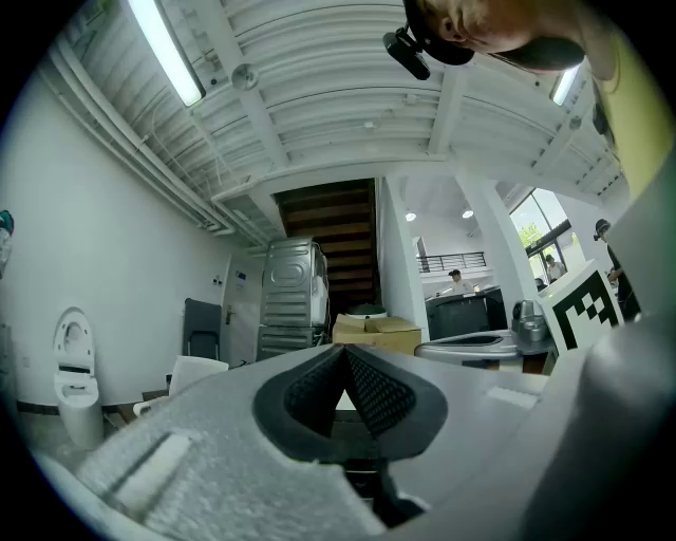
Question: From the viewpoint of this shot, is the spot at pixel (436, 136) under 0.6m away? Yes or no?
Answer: No

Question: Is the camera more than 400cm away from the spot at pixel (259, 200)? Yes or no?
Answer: No

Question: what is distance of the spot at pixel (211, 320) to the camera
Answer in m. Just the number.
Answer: 1.848

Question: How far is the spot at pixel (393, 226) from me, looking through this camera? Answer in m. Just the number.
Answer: 1.505

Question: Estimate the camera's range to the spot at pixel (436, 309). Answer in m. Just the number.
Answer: 1.197

